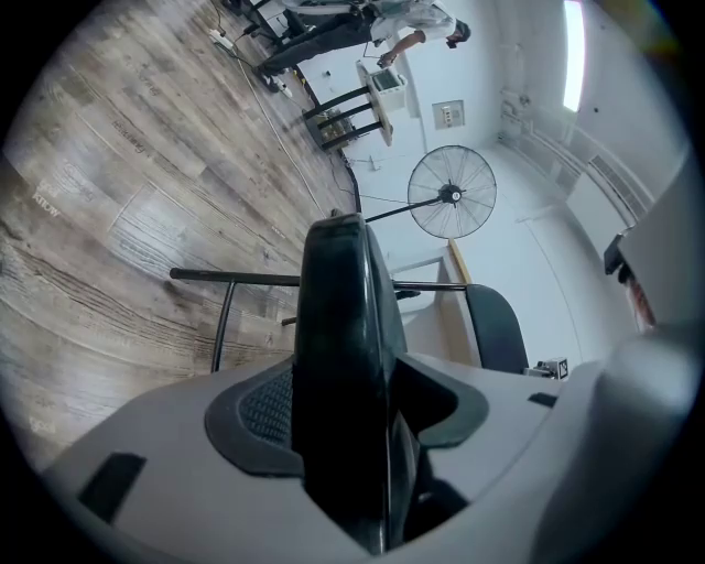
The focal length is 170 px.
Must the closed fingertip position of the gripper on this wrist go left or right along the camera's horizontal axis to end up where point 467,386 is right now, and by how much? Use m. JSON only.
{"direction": "right", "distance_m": 0.053}

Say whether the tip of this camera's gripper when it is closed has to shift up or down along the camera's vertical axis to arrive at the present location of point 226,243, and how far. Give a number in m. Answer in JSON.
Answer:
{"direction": "up", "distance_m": 0.163}

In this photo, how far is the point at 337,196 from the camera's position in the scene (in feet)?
5.901

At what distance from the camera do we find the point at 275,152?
2.446ft

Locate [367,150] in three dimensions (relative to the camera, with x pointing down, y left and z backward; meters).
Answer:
(-2.258, -0.296, -2.521)

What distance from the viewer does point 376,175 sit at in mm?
2931

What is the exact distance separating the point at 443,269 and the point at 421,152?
294.2cm

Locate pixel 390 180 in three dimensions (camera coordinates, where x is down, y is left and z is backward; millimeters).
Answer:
(-1845, -753, -2839)

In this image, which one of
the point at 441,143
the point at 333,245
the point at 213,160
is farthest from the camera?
the point at 441,143

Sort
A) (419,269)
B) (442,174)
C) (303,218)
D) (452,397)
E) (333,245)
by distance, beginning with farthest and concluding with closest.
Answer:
(442,174) > (303,218) > (419,269) > (333,245) > (452,397)

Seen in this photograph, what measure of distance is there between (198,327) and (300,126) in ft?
5.116

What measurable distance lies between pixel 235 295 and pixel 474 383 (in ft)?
1.966

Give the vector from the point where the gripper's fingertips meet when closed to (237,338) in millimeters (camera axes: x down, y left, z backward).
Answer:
(142, 367, -340)

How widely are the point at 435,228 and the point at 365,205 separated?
1667 millimetres

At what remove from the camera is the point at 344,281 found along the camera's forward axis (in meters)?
0.102

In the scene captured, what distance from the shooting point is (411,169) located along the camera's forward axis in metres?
2.771

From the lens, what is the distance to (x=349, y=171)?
278.5 cm

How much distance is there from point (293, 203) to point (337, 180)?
4.268 ft

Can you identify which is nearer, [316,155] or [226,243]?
[226,243]

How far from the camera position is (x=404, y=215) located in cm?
234.8

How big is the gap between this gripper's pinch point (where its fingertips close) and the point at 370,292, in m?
0.046

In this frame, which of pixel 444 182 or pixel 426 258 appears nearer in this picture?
pixel 426 258

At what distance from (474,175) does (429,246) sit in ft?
3.399

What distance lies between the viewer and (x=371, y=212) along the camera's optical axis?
2605 mm

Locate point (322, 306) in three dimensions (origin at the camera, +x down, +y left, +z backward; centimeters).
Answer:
(1.8, 1.7, -10.0)

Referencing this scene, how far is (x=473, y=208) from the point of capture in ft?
3.911

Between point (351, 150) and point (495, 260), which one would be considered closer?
point (495, 260)
